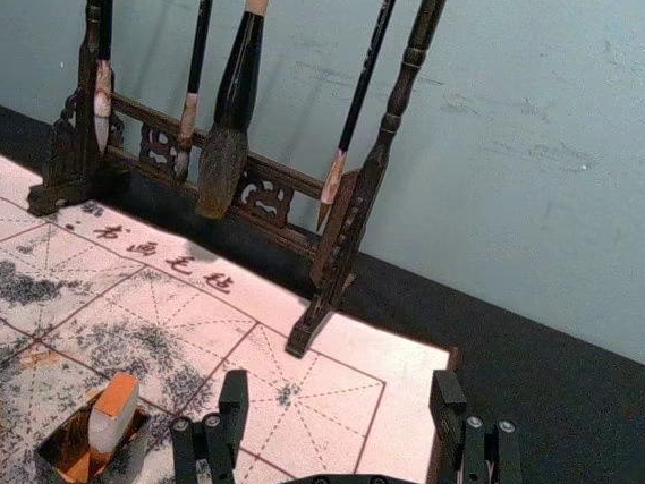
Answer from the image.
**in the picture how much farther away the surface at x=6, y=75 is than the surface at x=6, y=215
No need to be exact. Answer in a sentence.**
The additional distance from the camera to the surface at x=6, y=75, beyond the surface at x=6, y=215, is 171 mm.

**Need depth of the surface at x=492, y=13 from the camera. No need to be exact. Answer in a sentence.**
In camera coordinates, the surface at x=492, y=13 has a depth of 358 mm.

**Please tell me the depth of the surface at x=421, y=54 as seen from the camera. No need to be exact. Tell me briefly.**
The surface at x=421, y=54 is at a depth of 257 mm.

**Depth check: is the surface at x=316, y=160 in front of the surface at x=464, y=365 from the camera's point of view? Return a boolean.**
False

